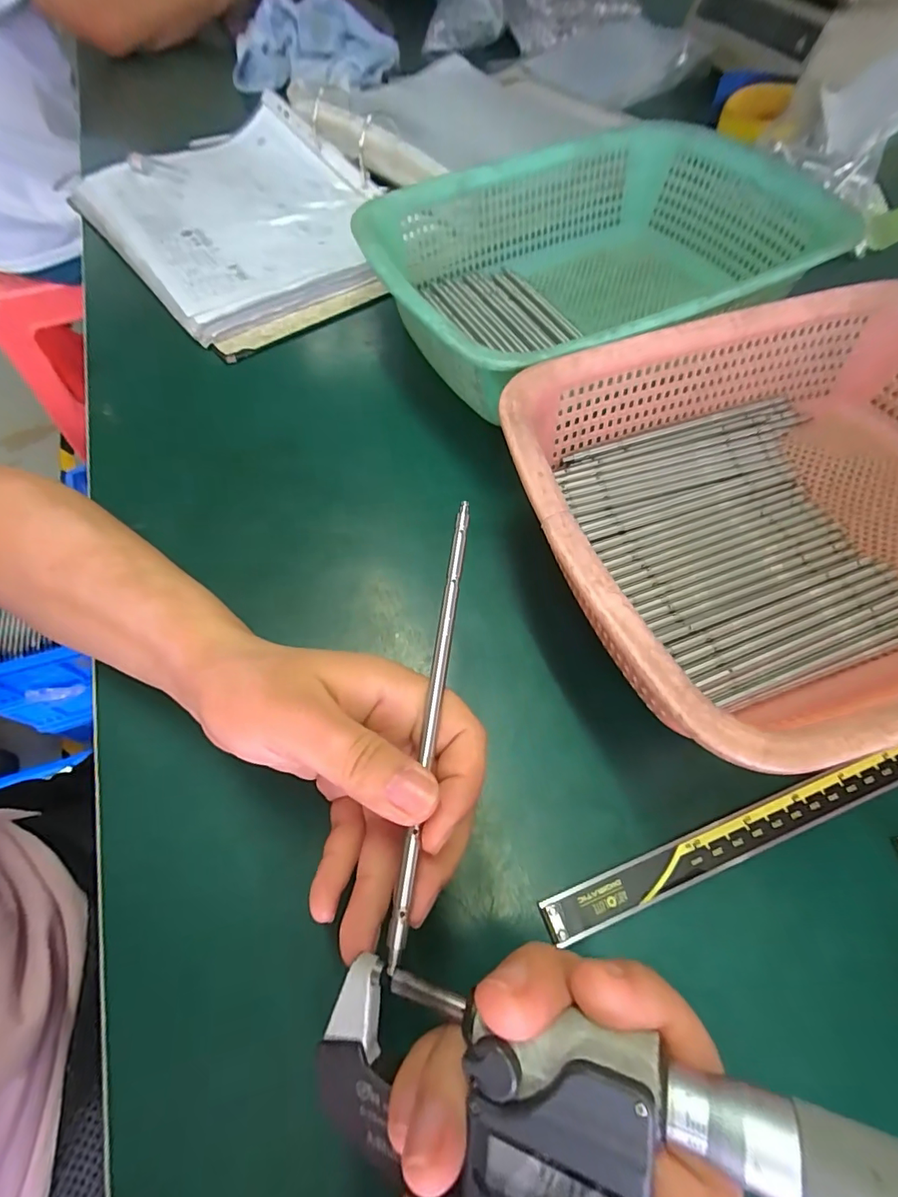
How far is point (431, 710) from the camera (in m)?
0.172
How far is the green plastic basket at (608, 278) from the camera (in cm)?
36.1
